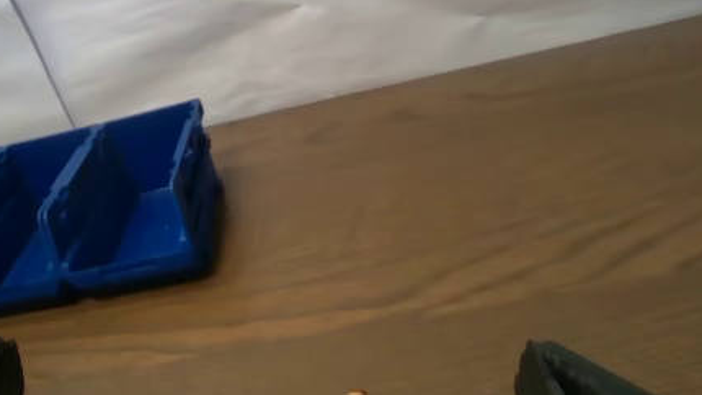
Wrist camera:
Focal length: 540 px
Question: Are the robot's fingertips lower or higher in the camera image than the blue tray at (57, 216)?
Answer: lower

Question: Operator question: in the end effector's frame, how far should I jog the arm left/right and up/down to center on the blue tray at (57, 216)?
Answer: 6.2 inches left, then 5.1 inches down

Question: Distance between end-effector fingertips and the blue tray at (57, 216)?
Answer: 12.6 inches

